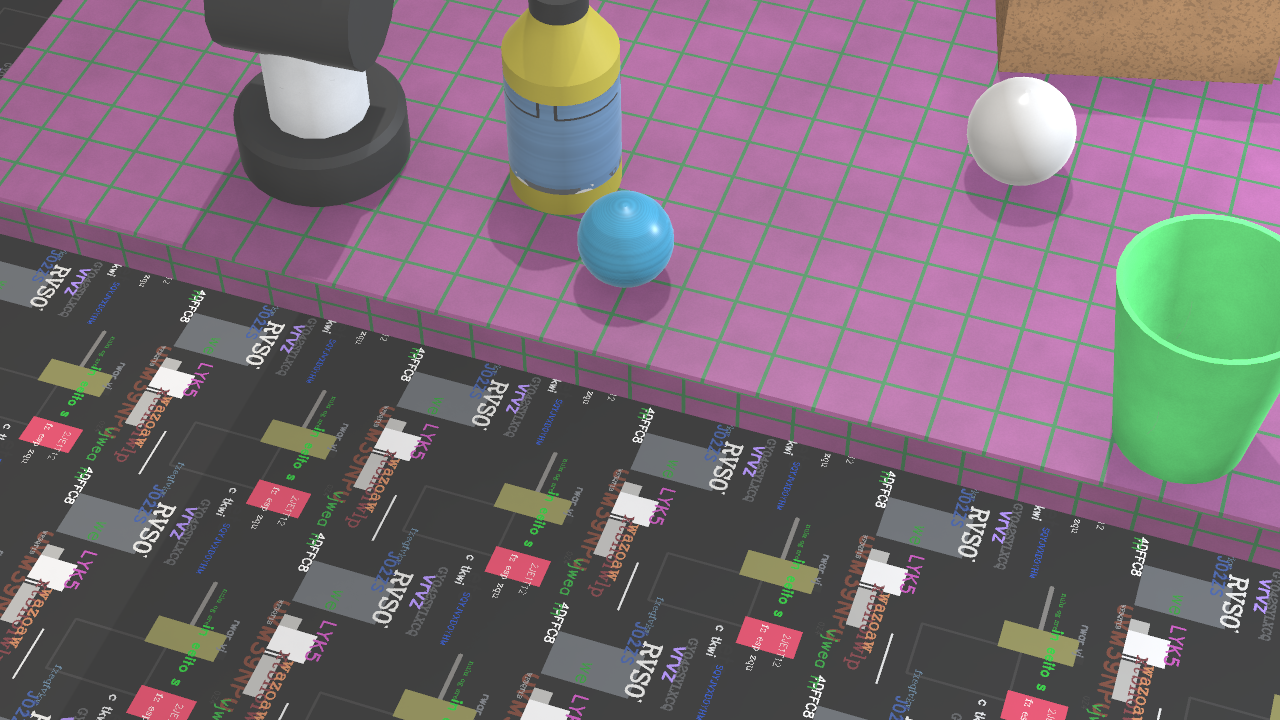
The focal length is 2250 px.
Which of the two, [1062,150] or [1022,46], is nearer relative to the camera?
[1062,150]

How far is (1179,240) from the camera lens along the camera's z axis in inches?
40.95

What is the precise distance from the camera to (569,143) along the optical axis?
1.141m

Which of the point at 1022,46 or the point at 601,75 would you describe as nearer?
the point at 601,75

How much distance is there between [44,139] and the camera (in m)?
1.220

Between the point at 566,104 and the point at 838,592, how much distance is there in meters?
0.762

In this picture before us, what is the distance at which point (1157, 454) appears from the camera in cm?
104.9

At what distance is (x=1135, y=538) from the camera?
1.821 metres

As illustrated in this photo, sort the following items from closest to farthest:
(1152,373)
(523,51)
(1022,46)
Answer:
(1152,373), (523,51), (1022,46)

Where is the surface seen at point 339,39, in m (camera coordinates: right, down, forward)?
(-0.147, -0.157, 1.097)

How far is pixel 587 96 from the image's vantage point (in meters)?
1.121

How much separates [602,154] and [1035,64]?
0.853 feet

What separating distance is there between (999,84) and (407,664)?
78.2 cm

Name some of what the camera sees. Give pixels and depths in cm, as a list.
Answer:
- ball (625, 239): 111.0 cm

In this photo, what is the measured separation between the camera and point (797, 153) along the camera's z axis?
121.0 centimetres

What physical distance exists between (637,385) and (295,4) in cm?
25.1

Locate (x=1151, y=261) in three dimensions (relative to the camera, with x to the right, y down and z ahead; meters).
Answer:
(0.237, -0.046, 1.041)

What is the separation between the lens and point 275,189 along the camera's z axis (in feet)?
3.865
